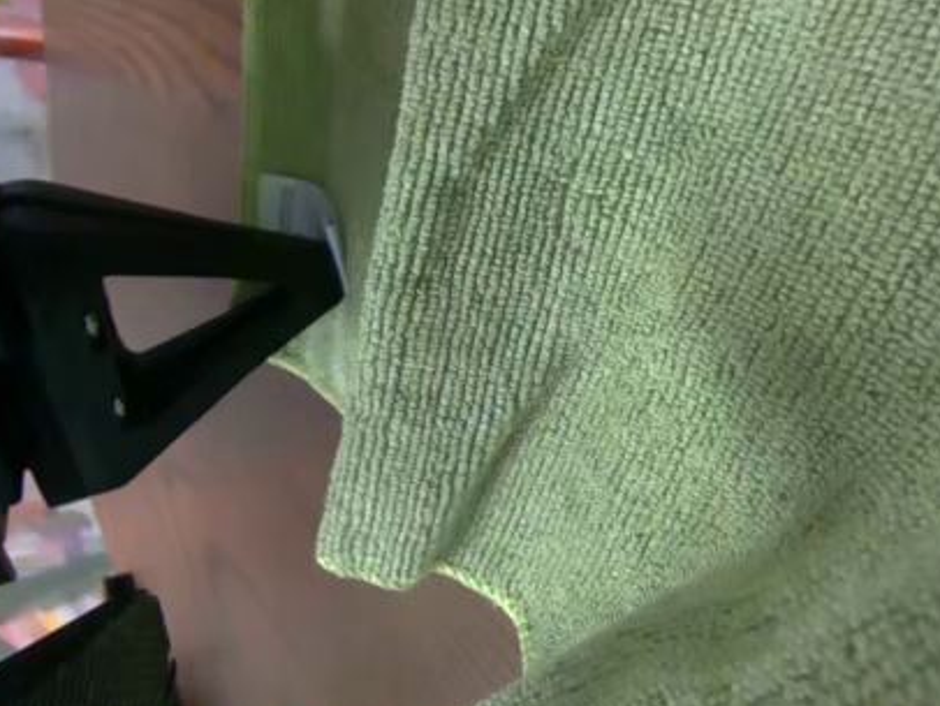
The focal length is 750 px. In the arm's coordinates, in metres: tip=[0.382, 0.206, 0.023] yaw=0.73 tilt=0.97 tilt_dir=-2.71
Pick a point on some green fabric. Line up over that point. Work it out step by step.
Green fabric: at (772, 359)
Where the gripper would land: (686, 570)
Error right in the image ≈ 0.011 m
Error up in the image ≈ 0.035 m
Image right, in the arm's axes = (cos(yaw), sin(yaw)) = (cos(0.73), sin(0.73)) = (0.745, 0.667)
Image up, in the arm's axes = (-sin(yaw), cos(yaw)) = (-0.667, 0.745)
Move = error right × image right + error up × image up = 0.011 × (0.745, 0.667) + 0.035 × (-0.667, 0.745) = (-0.015, 0.033) m
Goal = tip + move = (0.382, 0.206) + (-0.015, 0.033) = (0.367, 0.239) m
Length of the move = √((-0.015)² + 0.033²) = 0.036 m
Lined up before moving (within 0.02 m)? 0.036 ≥ 0.02, so no
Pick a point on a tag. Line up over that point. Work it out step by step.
Tag: at (297, 214)
Where the gripper would land: (686, 570)
Error right in the image ≈ -0.125 m
Error up in the image ≈ 0.057 m
Image right, in the arm's axes = (cos(yaw), sin(yaw)) = (cos(0.73), sin(0.73)) = (0.745, 0.667)
Image up, in the arm's axes = (-sin(yaw), cos(yaw)) = (-0.667, 0.745)
Move = error right × image right + error up × image up = -0.125 × (0.745, 0.667) + 0.057 × (-0.667, 0.745) = (-0.131, -0.041) m
Goal = tip + move = (0.382, 0.206) + (-0.131, -0.041) = (0.251, 0.165) m
Length of the move = √((-0.131)² + (-0.041)²) = 0.137 m
Lined up before moving (within 0.02 m)? 0.137 ≥ 0.02, so no
